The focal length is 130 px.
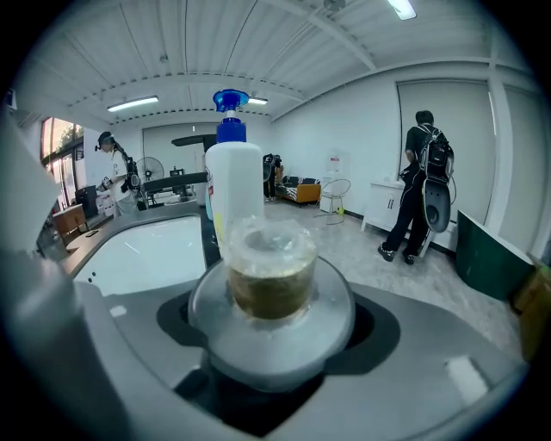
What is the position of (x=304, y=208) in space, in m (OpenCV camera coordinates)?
(0.632, -0.200, 2.923)

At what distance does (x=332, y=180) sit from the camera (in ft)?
8.24

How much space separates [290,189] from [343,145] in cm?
152.1

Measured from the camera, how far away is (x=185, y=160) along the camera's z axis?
3.60m

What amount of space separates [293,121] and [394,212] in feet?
11.95

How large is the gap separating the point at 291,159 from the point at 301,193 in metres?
1.50

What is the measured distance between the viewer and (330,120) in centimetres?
241.9

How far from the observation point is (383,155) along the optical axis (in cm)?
172.4

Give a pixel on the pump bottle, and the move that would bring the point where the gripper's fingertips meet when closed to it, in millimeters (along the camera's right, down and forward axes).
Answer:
[233, 185], offset (-27, -79, -7)

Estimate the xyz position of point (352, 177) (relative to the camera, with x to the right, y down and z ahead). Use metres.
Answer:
(1.506, -0.789, 2.310)

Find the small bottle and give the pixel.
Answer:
(269,276)

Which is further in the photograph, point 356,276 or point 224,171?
point 356,276

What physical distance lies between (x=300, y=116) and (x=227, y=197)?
4.22 meters

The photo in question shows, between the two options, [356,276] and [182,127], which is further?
[182,127]

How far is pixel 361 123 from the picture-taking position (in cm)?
188.4

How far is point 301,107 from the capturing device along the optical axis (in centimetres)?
299.9

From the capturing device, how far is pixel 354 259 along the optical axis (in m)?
1.23

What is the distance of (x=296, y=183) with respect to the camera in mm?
3717

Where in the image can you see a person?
(417, 185)

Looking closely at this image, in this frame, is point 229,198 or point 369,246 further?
point 369,246
